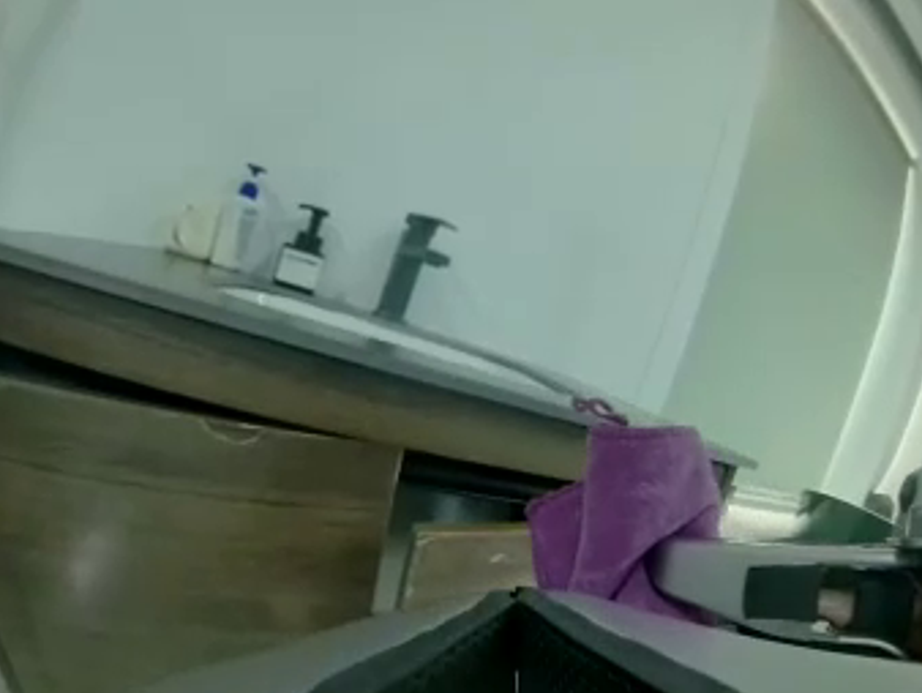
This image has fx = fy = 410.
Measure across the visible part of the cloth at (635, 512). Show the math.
Real size ≈ 8.1 cm
Edge pixels: (550, 494), (718, 531)
Apparent size = √((718 − 550)² + (531 − 494)²) = 172 px
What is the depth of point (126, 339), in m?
0.216
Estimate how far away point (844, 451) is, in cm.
186.2
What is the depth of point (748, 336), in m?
1.278
